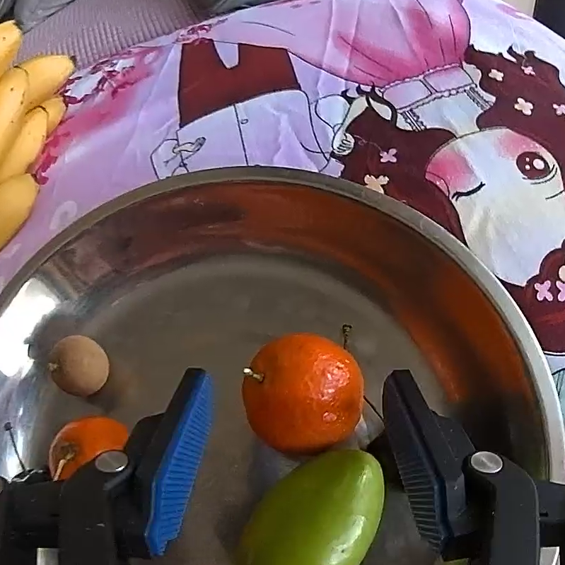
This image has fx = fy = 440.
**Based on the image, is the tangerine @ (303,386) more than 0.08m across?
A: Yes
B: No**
B

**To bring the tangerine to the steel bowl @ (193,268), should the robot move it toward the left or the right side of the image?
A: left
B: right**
A

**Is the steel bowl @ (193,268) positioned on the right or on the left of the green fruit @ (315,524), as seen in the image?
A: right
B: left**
B

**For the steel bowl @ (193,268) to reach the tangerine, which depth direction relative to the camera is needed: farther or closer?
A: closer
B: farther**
A

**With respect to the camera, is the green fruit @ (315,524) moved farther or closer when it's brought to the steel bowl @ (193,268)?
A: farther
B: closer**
A

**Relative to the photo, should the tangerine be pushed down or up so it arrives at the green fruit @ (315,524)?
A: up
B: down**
B

